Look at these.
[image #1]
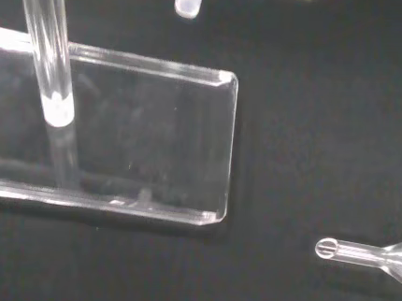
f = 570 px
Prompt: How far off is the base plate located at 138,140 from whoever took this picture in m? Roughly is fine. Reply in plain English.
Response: 0.32 metres.

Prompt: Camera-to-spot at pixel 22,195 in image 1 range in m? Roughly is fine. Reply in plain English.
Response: I'd say 0.30 metres.

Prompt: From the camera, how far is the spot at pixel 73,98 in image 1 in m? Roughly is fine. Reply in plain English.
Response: Around 0.33 metres.

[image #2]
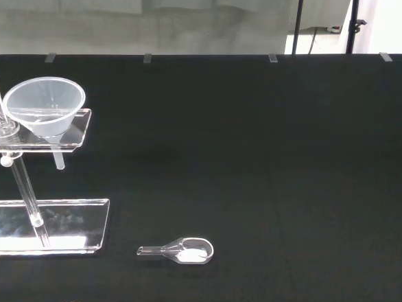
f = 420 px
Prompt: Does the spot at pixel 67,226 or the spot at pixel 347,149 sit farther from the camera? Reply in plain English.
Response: The spot at pixel 347,149 is the farther one.

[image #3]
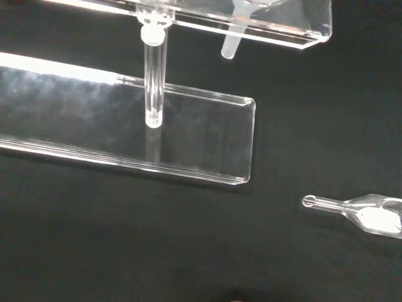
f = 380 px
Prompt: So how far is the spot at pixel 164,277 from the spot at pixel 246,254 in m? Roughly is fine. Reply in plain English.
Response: Estimated: 0.07 metres.

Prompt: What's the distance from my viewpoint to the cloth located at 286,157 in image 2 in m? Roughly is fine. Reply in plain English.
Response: Roughly 0.76 metres from the viewpoint.

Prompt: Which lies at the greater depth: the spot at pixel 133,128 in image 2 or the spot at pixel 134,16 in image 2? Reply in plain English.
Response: The spot at pixel 134,16 in image 2 is further away.

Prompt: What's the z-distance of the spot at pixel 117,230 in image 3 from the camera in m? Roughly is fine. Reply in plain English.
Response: It's 0.33 metres away.

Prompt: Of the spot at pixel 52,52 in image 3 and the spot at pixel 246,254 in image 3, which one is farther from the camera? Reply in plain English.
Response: The spot at pixel 52,52 in image 3 is the more distant one.

